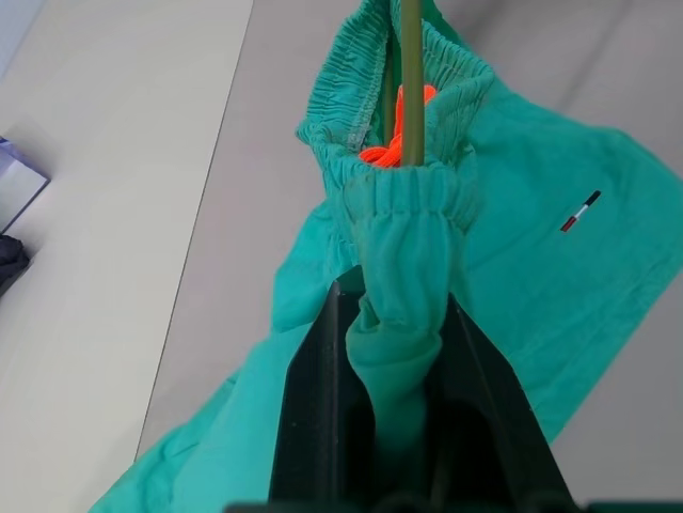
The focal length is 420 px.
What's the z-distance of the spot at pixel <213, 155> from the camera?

roughly 36.7 cm

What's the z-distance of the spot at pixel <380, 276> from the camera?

roughly 6.0 cm

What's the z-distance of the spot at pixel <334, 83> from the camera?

roughly 14.7 cm

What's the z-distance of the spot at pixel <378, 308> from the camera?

roughly 6.0 cm

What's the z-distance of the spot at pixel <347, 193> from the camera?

roughly 6.7 cm

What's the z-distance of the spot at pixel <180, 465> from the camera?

roughly 22.9 cm

